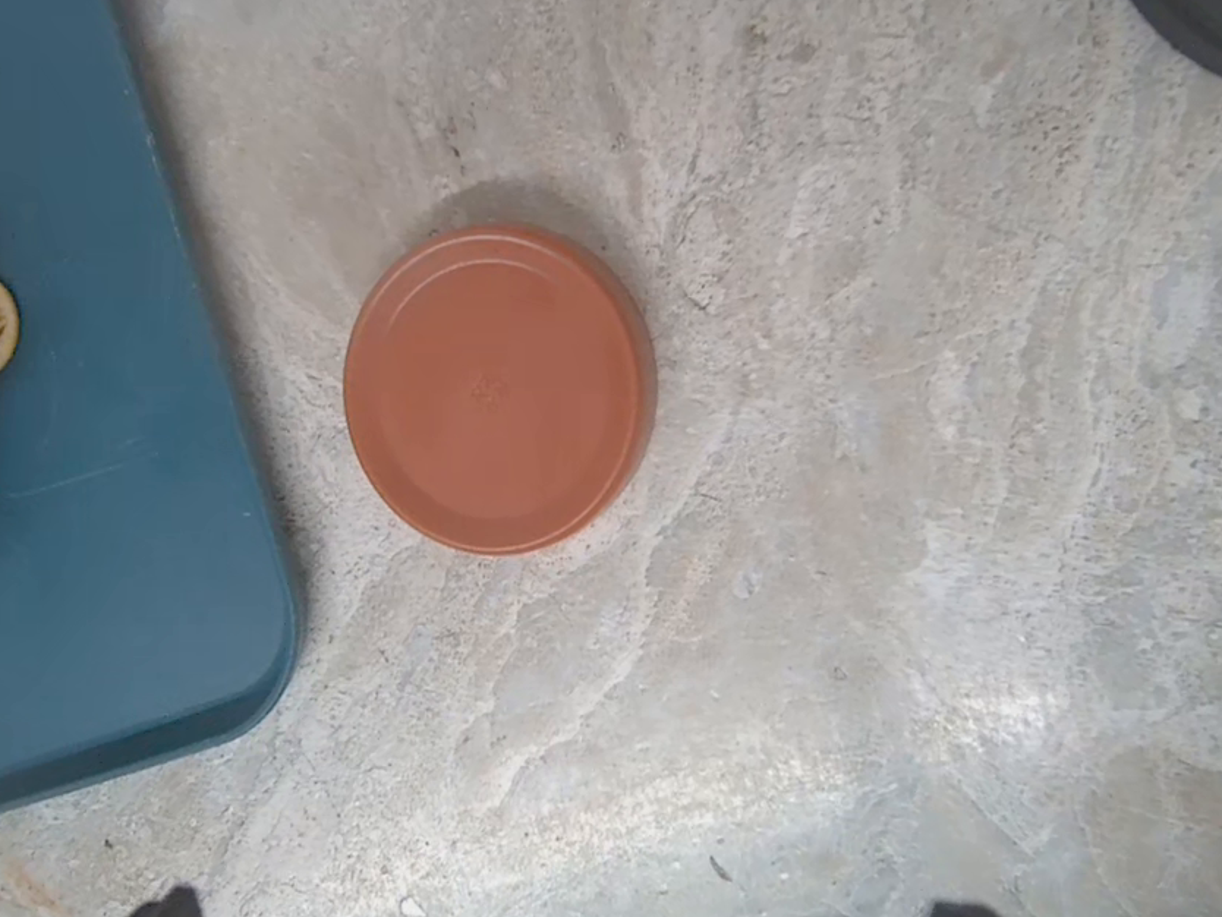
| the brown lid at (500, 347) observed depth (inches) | 10.3 |
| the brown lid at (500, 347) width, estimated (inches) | 3.3 |
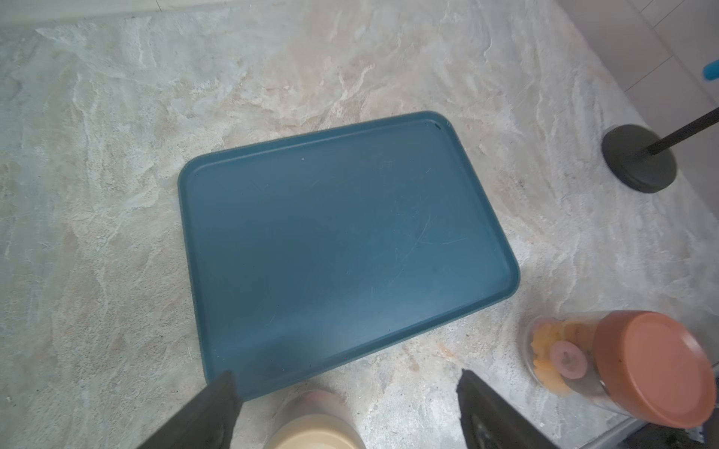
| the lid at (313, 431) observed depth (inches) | 6.1 |
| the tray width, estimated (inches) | 10.5 |
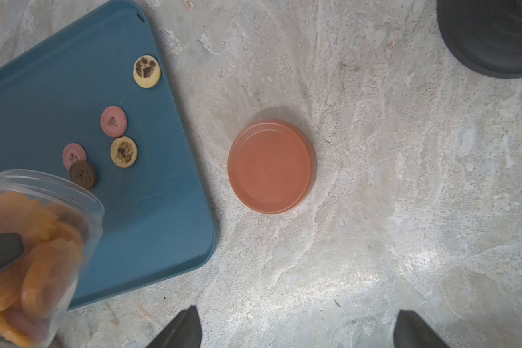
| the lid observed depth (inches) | 9.9 |
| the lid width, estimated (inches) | 3.3 |
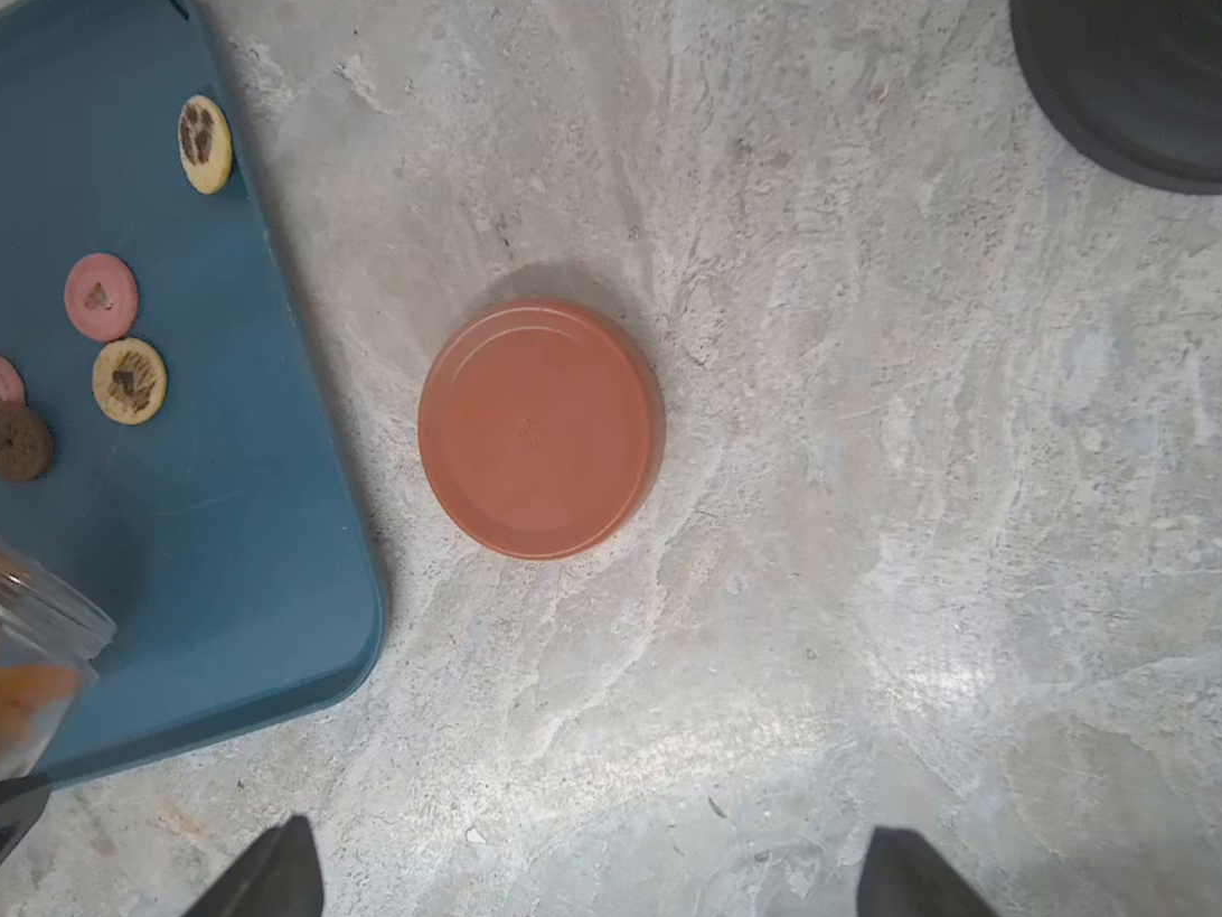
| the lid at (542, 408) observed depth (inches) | 10.0 |
